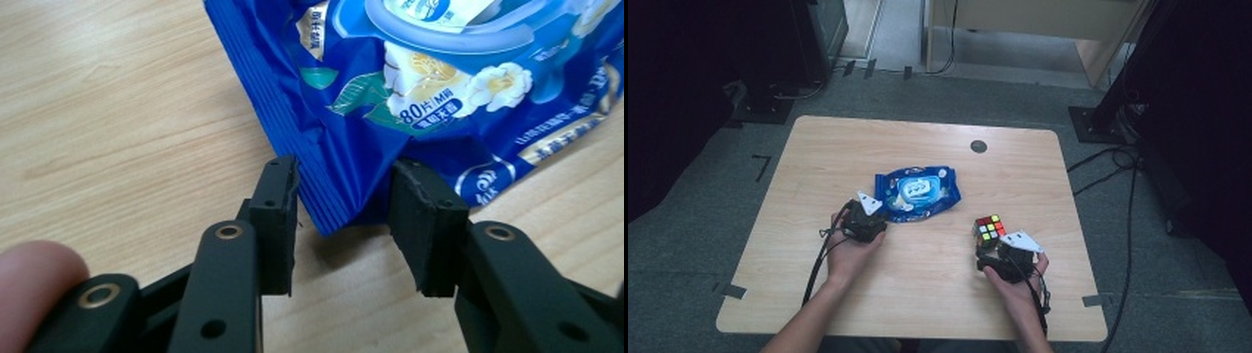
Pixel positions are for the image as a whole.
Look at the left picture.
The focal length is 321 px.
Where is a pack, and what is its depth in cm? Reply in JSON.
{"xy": [346, 192], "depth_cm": 9.4}
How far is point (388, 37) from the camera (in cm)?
12.1
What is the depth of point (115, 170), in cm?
14.7
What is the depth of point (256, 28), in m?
0.133
